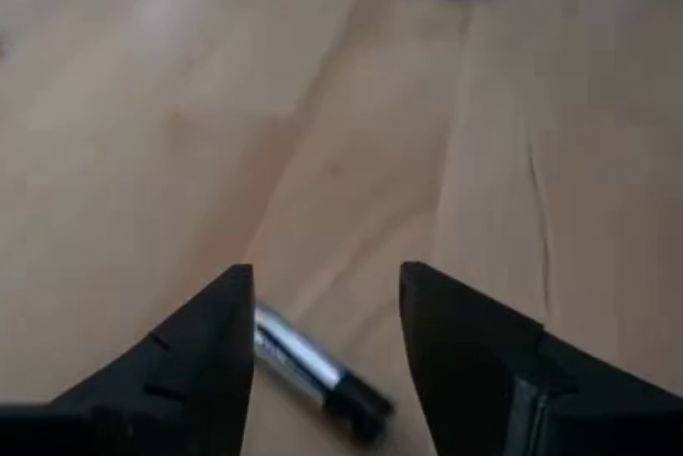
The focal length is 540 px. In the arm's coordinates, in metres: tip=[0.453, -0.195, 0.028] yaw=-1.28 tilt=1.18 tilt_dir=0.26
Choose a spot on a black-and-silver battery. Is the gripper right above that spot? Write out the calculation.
Black-and-silver battery: pixel (321, 380)
Spot straight below the gripper: (308, 352)
Offset right in the picture ≈ 0.003 m
Offset up in the picture ≈ -0.007 m
Picture right, in the arm's axes = (cos(yaw), sin(yaw)) = (cos(-1.28), sin(-1.28)) = (0.287, -0.958)
Picture up, in the arm's axes = (-sin(yaw), cos(yaw)) = (0.958, 0.287)
Move = offset right * picture right + offset up * picture up = 0.003 * (0.287, -0.958) + (-0.007) * (0.958, 0.287) = (-0.006, -0.005) m
New position = tip + move = (0.453, -0.195) + (-0.006, -0.005) = (0.447, -0.200) m
Distance to move = sqrt((-0.006)^2 + (-0.005)^2) = 0.008 m
Lined up (within 0.02 m)? 0.008 < 0.02, so yes
